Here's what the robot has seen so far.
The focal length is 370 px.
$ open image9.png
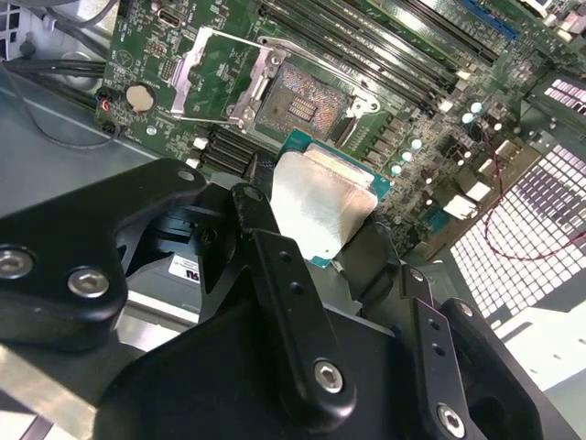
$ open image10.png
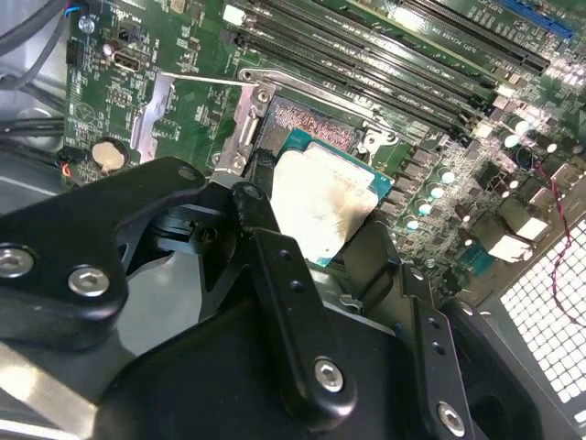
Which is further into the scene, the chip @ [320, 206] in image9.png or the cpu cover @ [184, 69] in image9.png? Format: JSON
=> {"result": "cpu cover"}
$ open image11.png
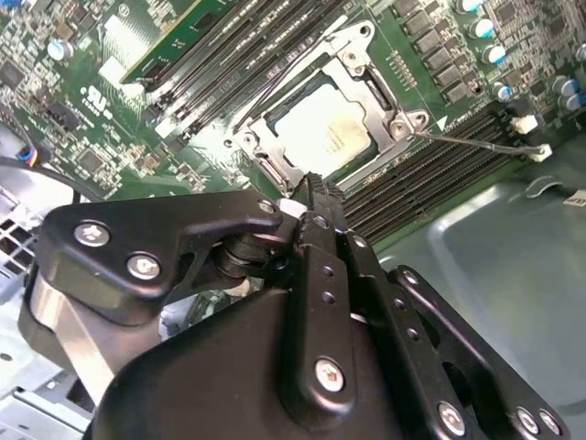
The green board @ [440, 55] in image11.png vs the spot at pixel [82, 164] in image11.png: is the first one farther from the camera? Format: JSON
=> {"result": false}
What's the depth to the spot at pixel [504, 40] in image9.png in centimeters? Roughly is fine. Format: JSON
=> {"result_cm": 25}
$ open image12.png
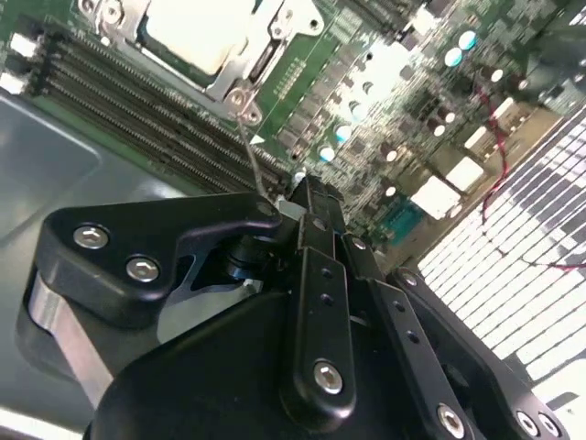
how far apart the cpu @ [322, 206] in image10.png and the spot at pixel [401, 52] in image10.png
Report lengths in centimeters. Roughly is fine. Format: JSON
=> {"result_cm": 11}
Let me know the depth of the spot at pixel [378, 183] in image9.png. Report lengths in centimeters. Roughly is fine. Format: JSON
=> {"result_cm": 14}
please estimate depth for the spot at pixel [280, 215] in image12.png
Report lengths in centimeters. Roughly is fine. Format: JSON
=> {"result_cm": 12}
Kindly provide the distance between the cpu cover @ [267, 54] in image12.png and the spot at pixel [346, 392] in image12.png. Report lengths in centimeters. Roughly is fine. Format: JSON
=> {"result_cm": 16}
